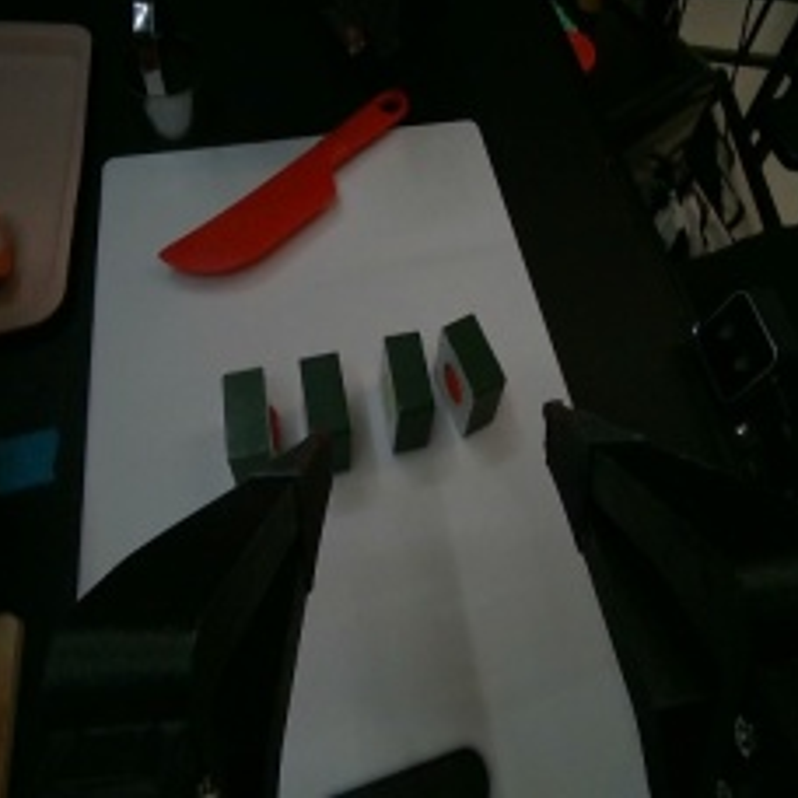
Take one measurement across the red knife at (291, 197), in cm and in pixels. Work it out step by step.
Real span ≈ 19.7 cm
Edges: (185, 274), (407, 114)
Span in the image = √((407 - 185)² + (274 - 114)²) = 274 px
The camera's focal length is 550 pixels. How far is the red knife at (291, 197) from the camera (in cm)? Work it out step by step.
Distance from the camera = focal length × real span / span in the image = 550 × 19.7 / 274 = 39.5 cm
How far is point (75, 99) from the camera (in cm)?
39.1
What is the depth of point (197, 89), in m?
0.383
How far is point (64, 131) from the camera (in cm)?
37.9
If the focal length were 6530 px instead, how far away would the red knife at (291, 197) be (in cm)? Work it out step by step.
Distance from the camera = focal length × real span / span in the image = 6530 × 19.7 / 274 = 469.5 cm
